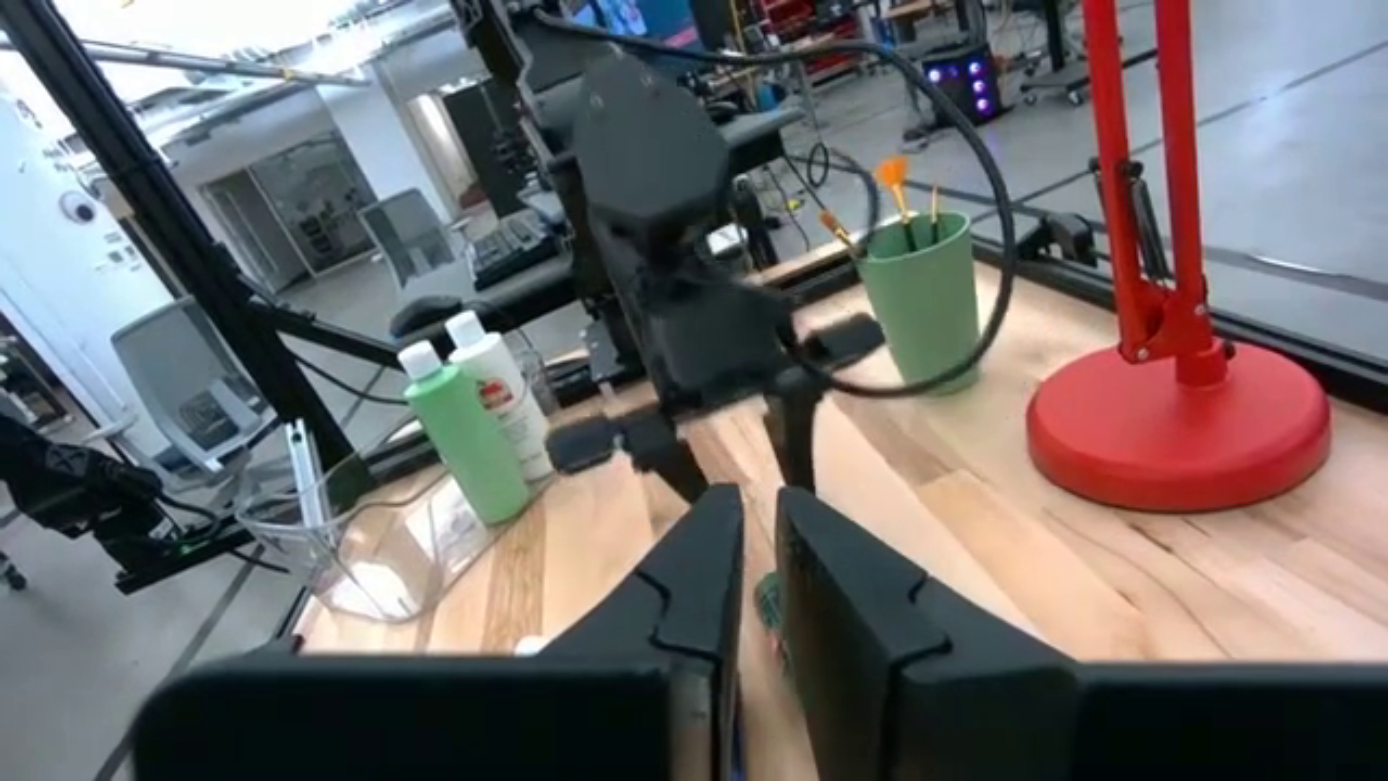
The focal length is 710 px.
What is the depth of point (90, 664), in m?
2.539
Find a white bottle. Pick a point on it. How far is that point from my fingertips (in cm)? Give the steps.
Where the fingertips would meet: at (766, 516), depth ≈ 10.9 cm
White bottle: at (484, 359), depth ≈ 59.9 cm
Forward = object depth - fingertip depth = 59.9 - 10.9 = 49.0 cm
Right of the fingertips ≈ -19.2 cm
Down from the fingertips ≈ -5.0 cm
Straight-line distance = sqrt(forward^2 + right^2 + down^2) = sqrt(49.0^2 + (-19.2)^2 + (-5.0)^2) = 52.9 cm
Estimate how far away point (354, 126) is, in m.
4.653
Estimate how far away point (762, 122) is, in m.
1.225
